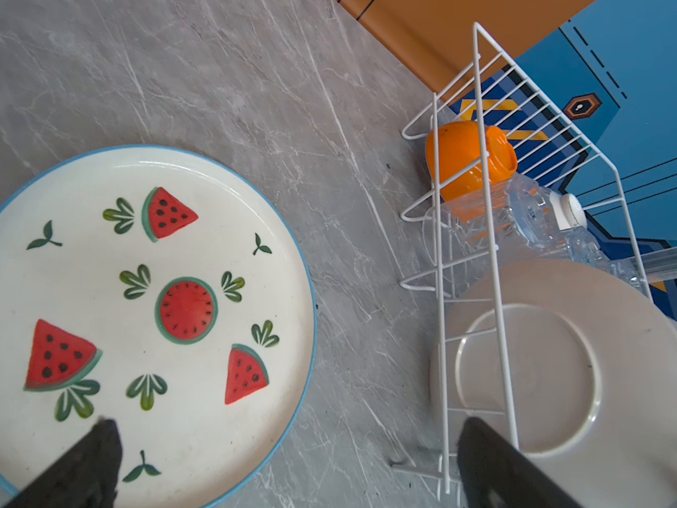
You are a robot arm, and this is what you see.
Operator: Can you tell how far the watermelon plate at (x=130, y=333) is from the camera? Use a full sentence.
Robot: The photo places the watermelon plate at (x=130, y=333) at a depth of 192 millimetres.
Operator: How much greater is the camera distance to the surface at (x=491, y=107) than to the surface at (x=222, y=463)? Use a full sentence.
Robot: The camera's distance to the surface at (x=491, y=107) is greater than its distance to the surface at (x=222, y=463) by 385 millimetres.
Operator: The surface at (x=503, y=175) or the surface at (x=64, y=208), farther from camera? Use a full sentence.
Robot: Of the surface at (x=503, y=175) and the surface at (x=64, y=208), the one sitting further away is the surface at (x=503, y=175).
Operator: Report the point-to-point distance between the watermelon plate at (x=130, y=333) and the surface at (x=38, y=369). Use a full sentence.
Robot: Taking depth into account, the watermelon plate at (x=130, y=333) and the surface at (x=38, y=369) are 45 millimetres apart.
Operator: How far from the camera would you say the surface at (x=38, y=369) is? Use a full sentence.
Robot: Along the camera's viewing axis, the surface at (x=38, y=369) is 160 millimetres out.
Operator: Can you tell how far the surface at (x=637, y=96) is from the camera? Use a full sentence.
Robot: In camera coordinates, the surface at (x=637, y=96) has a depth of 553 millimetres.
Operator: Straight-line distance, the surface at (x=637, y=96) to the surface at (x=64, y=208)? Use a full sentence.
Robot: The actual distance between the surface at (x=637, y=96) and the surface at (x=64, y=208) is close to 715 millimetres.
